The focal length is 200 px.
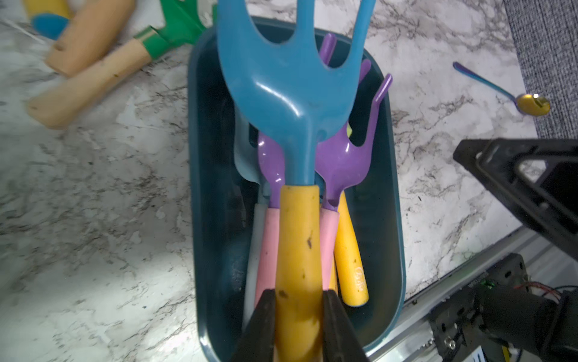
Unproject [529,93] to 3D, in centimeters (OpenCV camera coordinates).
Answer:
(43.2, -15.8, 37.1)

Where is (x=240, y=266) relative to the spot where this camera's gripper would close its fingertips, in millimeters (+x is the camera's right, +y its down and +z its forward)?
(-51, 21, 94)

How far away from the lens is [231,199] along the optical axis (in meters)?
0.192

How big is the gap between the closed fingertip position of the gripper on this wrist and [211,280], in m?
0.069

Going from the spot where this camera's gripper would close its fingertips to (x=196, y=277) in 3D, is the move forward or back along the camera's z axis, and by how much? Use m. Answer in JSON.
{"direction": "forward", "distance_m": 0.026}

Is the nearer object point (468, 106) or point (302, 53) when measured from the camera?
point (302, 53)

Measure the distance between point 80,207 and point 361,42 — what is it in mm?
227

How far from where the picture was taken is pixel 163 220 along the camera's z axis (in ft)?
0.573

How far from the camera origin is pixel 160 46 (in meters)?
0.170

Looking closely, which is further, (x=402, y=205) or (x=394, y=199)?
(x=402, y=205)

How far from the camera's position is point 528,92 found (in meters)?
0.371

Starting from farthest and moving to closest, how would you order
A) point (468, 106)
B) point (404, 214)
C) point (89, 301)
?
point (468, 106), point (404, 214), point (89, 301)

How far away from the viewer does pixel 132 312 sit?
0.163m

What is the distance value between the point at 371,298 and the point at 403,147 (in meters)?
0.178

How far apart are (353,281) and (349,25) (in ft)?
0.907

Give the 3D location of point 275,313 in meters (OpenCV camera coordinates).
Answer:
(-0.007, 0.044, 0.073)

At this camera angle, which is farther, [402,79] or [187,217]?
[402,79]

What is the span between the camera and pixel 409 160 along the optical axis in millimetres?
267

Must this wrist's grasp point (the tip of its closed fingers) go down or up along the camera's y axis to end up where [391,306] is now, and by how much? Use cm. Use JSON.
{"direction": "down", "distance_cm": 4.6}

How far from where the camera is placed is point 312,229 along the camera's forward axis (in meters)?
0.076

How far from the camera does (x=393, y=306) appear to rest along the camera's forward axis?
0.171 meters

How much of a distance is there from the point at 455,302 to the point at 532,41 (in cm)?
47.6

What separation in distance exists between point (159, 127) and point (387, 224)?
0.715ft

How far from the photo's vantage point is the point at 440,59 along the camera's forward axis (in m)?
0.299

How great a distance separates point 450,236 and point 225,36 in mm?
338

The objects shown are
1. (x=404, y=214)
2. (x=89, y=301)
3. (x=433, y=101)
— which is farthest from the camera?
(x=433, y=101)

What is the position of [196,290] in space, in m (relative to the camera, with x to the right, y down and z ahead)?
(-0.060, 0.060, 0.121)
